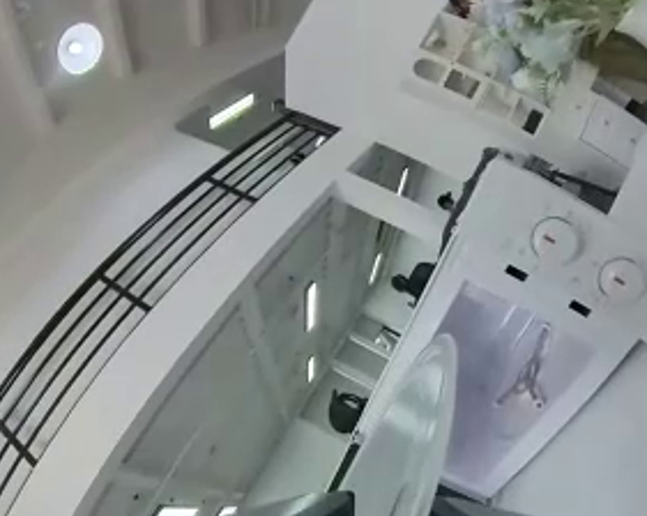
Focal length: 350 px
1. the surface at (247, 116) further from lens than the surface at (634, 277)
Yes or no?
yes
2. the surface at (533, 24) further from lens than the surface at (139, 146)
Yes or no?
no
3. the surface at (162, 185) further from lens than the surface at (510, 254)
Yes or no?
yes
